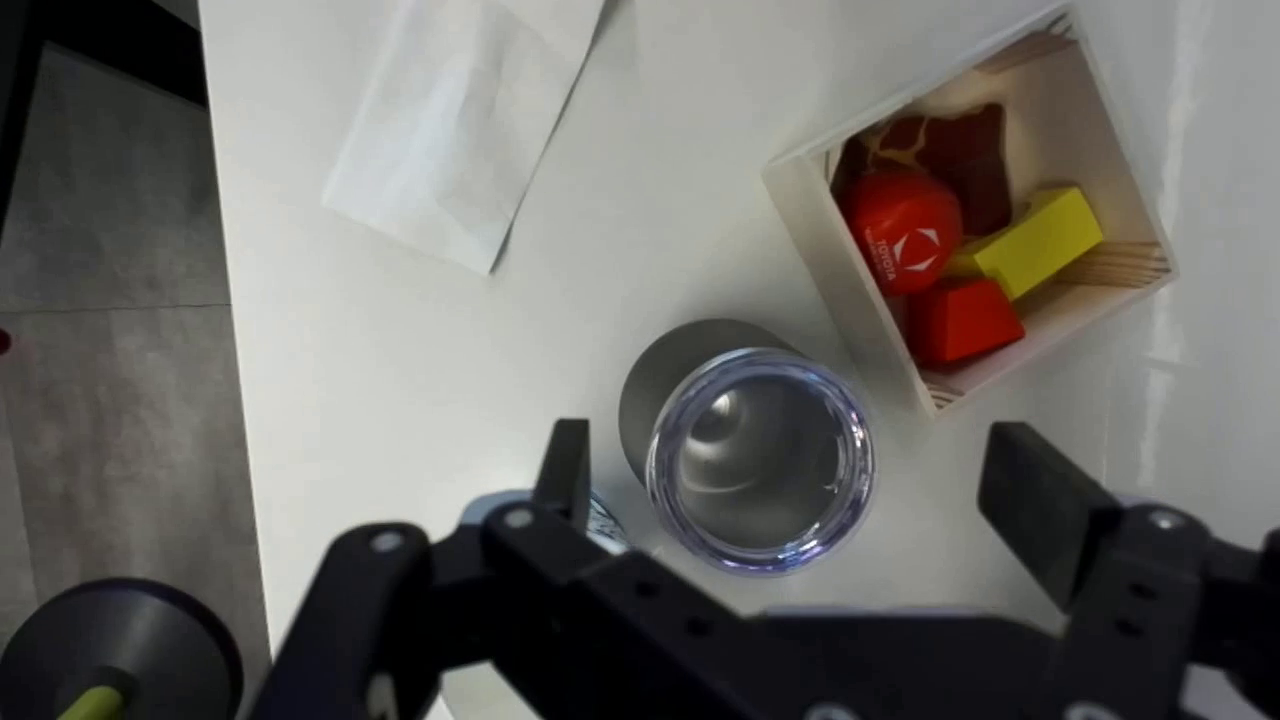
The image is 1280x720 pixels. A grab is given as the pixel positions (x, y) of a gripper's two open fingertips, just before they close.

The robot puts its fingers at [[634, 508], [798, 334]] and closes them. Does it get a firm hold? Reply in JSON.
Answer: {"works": true}

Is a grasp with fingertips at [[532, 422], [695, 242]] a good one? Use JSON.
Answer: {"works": false, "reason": "misses"}

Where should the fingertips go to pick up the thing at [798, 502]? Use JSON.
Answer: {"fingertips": [[623, 483], [830, 361]]}

